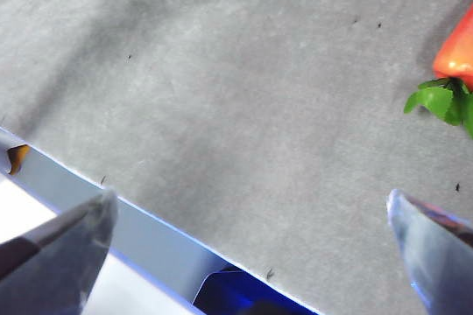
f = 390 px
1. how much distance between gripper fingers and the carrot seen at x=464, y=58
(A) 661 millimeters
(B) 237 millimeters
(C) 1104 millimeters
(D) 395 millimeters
(B)
